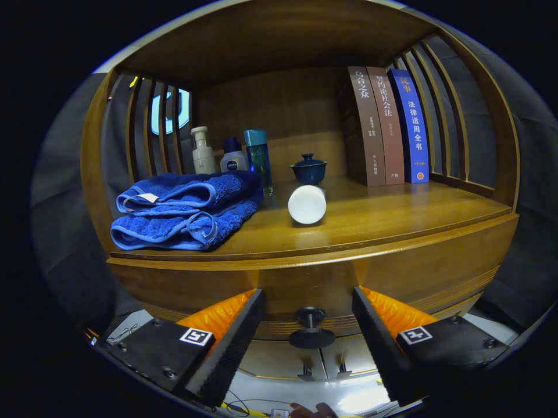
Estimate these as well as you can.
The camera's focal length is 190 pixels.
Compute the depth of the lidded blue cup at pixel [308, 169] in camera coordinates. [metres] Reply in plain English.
About 0.344 metres from the camera.
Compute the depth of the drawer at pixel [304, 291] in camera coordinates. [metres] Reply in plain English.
About 0.127 metres from the camera.
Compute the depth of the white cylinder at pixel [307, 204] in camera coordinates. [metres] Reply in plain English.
About 0.172 metres from the camera.
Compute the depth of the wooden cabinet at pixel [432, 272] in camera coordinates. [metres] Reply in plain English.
About 0.109 metres from the camera.
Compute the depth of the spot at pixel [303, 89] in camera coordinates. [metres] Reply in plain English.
About 0.392 metres from the camera.
